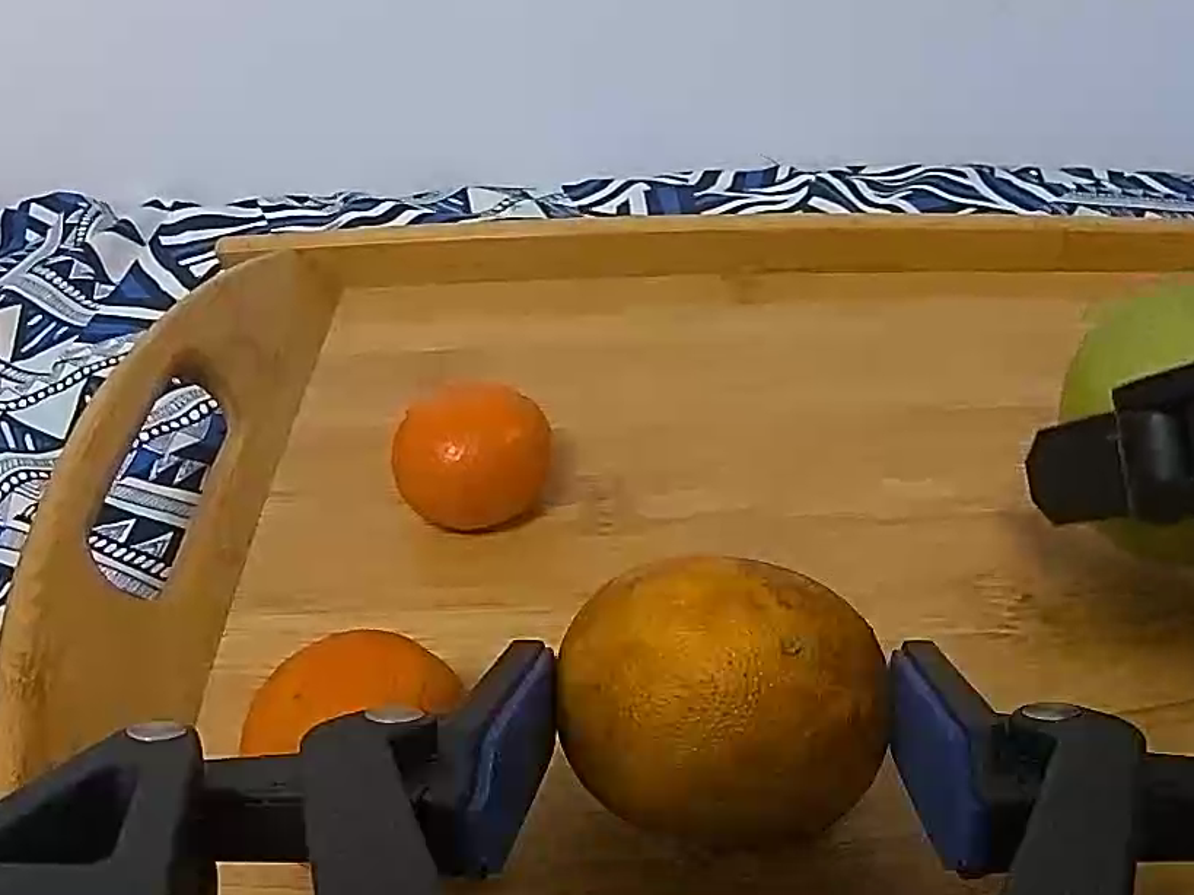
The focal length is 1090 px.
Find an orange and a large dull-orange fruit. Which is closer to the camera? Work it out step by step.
Orange: at (471, 445), depth ~ 22.6 cm
Large dull-orange fruit: at (722, 694), depth ~ 13.1 cm
Compare the depths: 13.1 < 22.6
Closer: large dull-orange fruit
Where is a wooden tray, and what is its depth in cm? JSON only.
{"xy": [827, 398], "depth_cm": 28.6}
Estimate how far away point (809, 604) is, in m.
0.141
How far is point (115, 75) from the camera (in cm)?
43.3
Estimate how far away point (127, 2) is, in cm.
41.7
